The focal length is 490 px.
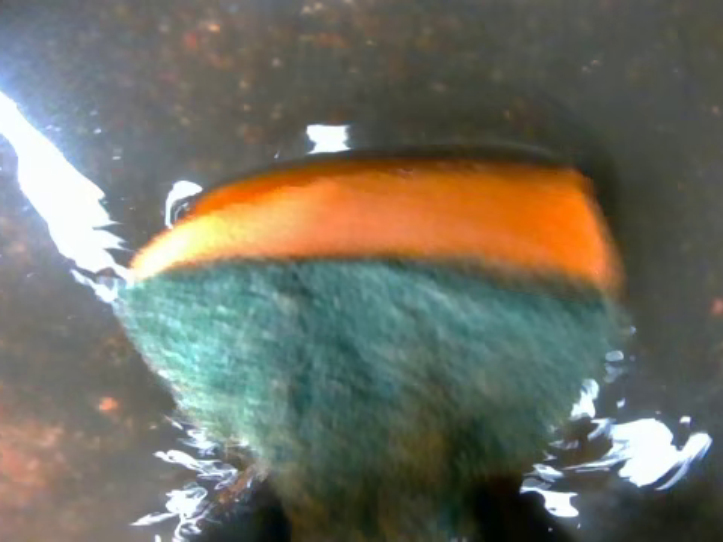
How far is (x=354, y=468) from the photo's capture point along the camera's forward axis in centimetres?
6.9

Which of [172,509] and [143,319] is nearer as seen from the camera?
[143,319]

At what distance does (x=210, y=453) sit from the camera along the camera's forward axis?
98 mm

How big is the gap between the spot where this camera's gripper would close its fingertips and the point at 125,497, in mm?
57

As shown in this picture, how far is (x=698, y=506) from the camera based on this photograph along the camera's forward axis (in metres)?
0.098

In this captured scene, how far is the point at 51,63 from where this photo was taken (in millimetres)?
72

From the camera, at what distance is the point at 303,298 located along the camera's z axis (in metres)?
0.067

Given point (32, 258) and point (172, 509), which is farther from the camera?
point (172, 509)

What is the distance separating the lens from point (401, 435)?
0.225 ft

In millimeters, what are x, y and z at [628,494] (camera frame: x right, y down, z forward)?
(56, 47, 98)

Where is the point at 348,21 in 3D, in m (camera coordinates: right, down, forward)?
(-0.002, -0.034, 0.067)

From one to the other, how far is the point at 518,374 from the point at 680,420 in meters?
0.046

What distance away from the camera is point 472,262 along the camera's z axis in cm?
6.4

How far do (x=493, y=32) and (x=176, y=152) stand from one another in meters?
0.049

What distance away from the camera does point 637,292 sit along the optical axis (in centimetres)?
7.9

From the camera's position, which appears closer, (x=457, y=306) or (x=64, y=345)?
(x=457, y=306)

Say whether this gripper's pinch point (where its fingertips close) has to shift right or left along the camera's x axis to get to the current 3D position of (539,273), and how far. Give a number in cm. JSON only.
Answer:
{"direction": "right", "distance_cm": 1.9}

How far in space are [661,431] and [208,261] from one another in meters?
0.088

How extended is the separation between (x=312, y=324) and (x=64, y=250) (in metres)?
0.046

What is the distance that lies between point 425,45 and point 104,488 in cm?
10.5

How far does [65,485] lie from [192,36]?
0.093 meters

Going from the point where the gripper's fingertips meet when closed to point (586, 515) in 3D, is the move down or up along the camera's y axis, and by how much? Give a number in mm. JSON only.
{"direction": "down", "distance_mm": 18}

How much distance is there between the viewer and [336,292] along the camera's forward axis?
66 mm

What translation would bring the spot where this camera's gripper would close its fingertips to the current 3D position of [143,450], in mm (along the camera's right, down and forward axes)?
(-48, 2, 5)

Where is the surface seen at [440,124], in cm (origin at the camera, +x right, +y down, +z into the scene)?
(1.1, -2.1, 6.9)
